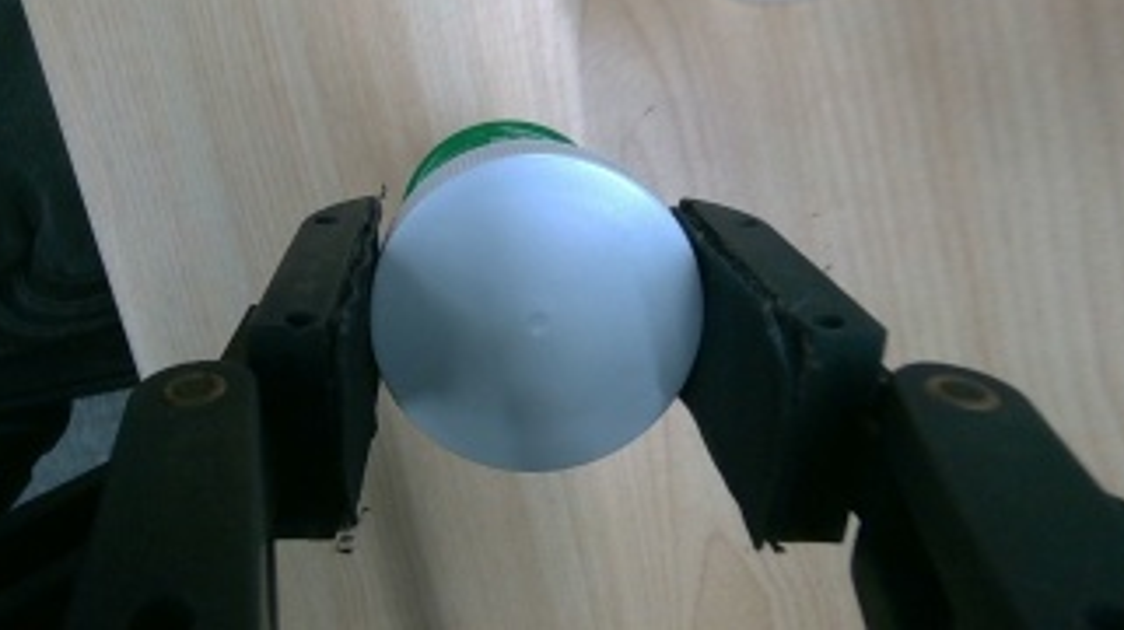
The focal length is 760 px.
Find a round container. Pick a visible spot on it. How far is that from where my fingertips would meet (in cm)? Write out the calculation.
Where the fingertips would meet: at (521, 253), depth ≈ 11.2 cm
Round container: at (537, 323), depth ≈ 8.8 cm
Forward = object depth − fingertip depth = 8.8 − 11.2 = -2.4 cm
Right of the fingertips ≈ 0.0 cm
Down from the fingertips ≈ 0.7 cm
Total distance = √(forward² + right² + down²) = √((-2.4)² + 0.0² + 0.7²) = 2.5 cm
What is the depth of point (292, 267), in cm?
8.5
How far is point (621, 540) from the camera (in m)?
0.202
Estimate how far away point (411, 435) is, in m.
0.198
